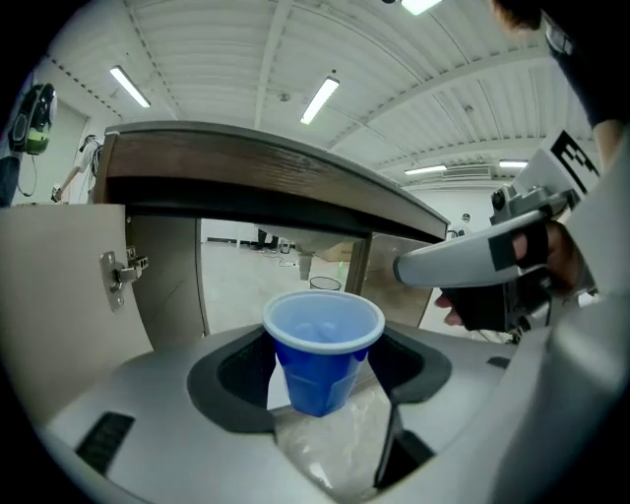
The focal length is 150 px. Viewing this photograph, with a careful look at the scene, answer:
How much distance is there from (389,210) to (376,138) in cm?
379.6

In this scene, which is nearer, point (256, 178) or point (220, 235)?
point (256, 178)

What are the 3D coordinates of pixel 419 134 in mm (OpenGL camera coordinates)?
(2090, 2384, -2190)

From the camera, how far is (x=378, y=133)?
2.340 metres

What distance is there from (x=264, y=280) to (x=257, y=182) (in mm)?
1552

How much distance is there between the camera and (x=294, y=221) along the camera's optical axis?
0.618 feet

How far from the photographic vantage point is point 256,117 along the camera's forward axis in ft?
7.468

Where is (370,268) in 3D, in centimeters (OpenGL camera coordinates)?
(9.7, -3.0, -25.9)

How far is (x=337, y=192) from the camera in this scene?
0.619ft

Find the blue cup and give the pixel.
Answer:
(322, 349)

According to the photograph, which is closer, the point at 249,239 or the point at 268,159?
the point at 268,159

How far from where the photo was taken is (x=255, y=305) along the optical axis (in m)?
1.065

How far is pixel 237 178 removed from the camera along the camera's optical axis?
136 millimetres

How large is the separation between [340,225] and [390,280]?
17.3 cm

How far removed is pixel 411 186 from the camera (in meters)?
4.325

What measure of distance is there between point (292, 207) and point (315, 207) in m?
0.030

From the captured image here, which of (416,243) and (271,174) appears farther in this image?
(416,243)

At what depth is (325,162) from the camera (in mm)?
171
